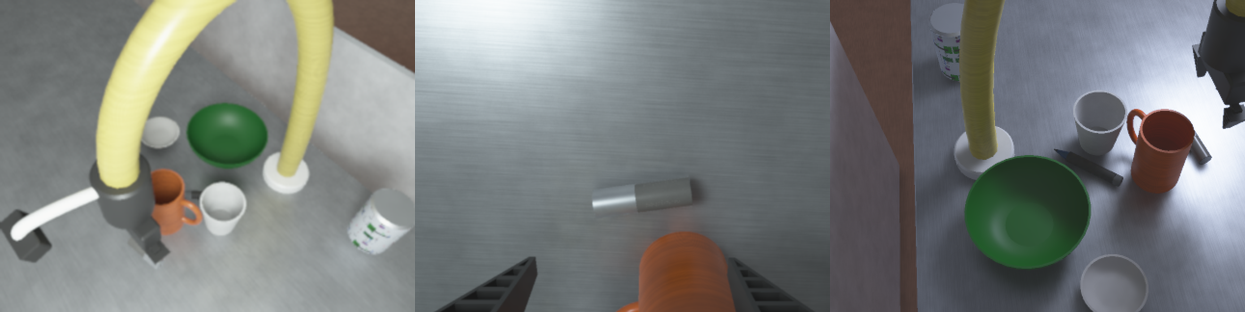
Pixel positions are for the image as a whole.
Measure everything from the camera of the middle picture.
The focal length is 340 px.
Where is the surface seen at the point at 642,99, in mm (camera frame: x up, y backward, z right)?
(39, -239, 15)

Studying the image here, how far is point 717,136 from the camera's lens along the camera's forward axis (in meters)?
0.244

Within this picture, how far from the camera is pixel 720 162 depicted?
0.821 feet

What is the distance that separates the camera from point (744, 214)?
0.862 ft

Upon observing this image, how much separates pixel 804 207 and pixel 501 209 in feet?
0.766

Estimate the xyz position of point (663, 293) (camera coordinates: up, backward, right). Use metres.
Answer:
(-0.085, -0.214, 0.026)

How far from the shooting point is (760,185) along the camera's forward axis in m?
0.254

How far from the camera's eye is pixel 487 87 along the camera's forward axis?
243 mm

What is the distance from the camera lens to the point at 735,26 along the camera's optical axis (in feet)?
0.719

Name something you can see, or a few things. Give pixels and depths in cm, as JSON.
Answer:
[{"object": "battery", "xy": [642, 198], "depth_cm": 24.1}, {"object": "mug", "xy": [681, 291], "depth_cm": 20.8}]

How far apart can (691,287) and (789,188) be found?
0.362ft

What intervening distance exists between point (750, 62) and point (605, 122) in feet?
0.354

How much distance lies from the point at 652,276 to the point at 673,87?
0.131 m

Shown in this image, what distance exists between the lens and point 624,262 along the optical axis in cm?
28.2

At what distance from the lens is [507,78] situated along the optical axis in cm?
24.0
